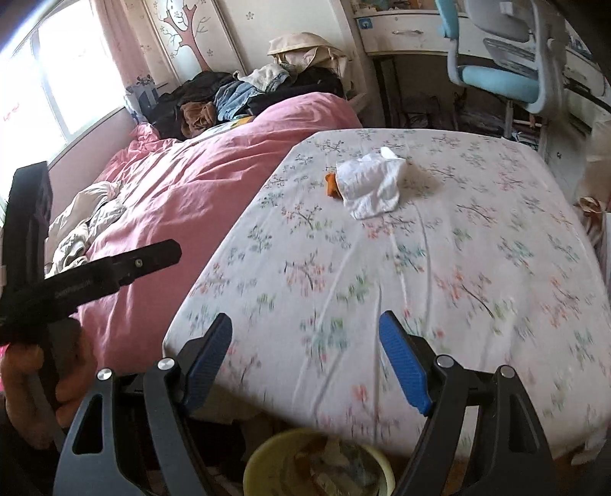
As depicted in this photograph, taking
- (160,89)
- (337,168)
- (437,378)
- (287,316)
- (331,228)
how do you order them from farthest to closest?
1. (160,89)
2. (337,168)
3. (331,228)
4. (287,316)
5. (437,378)

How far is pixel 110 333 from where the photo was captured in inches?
9.91

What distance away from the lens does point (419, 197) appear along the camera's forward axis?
26.3cm

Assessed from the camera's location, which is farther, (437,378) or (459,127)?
(459,127)

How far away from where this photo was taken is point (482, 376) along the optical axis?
0.061 m

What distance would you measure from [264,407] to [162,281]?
0.252 metres

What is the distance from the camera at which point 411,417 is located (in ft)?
0.390

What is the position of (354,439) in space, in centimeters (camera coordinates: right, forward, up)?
(3.4, 12.5, -12.8)

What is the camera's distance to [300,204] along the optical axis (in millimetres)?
315

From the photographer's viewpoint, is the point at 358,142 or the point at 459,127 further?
the point at 459,127

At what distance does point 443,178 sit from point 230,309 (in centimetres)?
31.6

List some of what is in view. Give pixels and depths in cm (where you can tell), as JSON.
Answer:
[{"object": "pink duvet", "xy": [199, 179], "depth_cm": 41.2}, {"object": "blue-grey desk chair", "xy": [508, 57]}, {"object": "crumpled white tissue", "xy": [372, 183], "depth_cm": 27.5}, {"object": "pale yellow bin", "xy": [316, 465]}, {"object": "floral-cloth table", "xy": [458, 267], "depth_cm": 18.6}, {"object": "small orange scrap", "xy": [331, 185], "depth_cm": 29.9}]

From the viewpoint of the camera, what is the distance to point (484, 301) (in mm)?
155

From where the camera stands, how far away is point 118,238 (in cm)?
36.9

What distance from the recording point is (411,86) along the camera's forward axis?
1084 millimetres

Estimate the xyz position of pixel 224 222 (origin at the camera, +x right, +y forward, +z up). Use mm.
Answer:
(-131, 364, 56)

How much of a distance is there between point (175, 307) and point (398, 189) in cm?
35.0

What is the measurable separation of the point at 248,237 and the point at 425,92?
150.5cm
